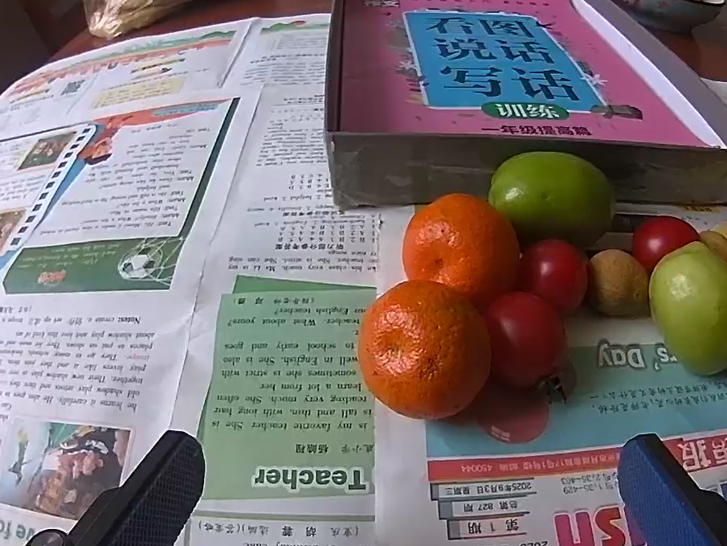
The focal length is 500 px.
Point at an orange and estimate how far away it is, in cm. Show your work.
Pixel: (423, 340)
Opposite edges: (424, 281), (424, 418)
Apparent size = 418 - 281 = 137 px
Physical size ≈ 4.1 cm
Distance = focal length × physical size / apparent size = 500 × 4.1 / 137 = 15.0 cm
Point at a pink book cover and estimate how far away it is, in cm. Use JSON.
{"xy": [476, 60], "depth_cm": 30.5}
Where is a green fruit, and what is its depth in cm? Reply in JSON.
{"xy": [548, 195], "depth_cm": 18.1}
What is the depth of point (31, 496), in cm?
12.8
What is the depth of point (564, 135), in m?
0.251
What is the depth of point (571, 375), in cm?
17.2
